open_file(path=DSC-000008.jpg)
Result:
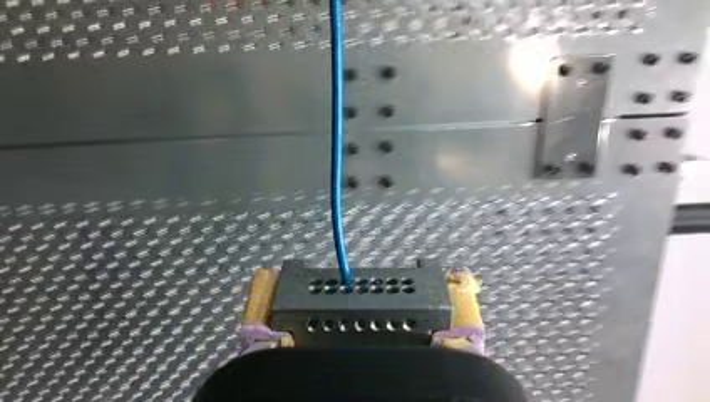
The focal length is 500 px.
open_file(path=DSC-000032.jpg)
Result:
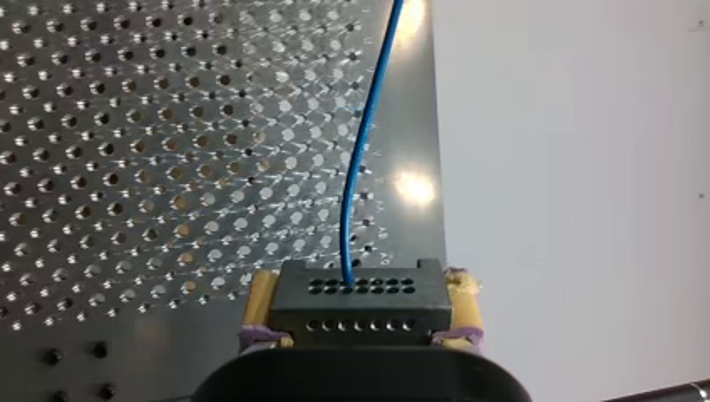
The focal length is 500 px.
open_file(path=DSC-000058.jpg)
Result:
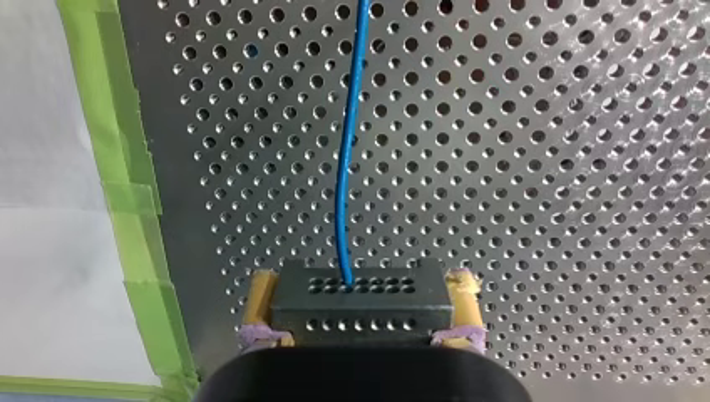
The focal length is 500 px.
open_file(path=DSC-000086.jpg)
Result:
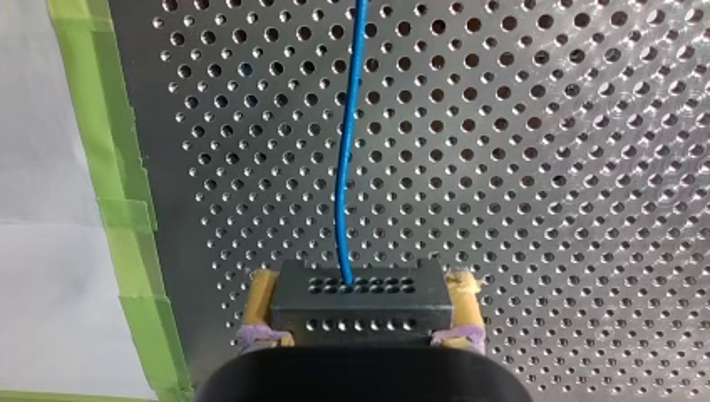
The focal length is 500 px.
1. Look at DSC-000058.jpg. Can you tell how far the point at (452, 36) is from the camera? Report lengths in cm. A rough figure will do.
Maybe 30 centimetres.
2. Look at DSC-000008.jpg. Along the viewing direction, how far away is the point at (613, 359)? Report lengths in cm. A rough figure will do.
50 centimetres or so.
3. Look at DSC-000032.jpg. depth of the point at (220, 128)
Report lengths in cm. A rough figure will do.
Its depth is about 35 centimetres.
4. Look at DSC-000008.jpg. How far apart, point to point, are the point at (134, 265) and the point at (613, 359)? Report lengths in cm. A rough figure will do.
Best guess: 47 centimetres.
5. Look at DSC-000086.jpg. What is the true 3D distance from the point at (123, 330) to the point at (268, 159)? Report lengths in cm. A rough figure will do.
Around 22 centimetres, point to point.
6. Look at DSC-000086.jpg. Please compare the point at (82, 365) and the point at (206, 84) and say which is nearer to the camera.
The point at (206, 84), I think.
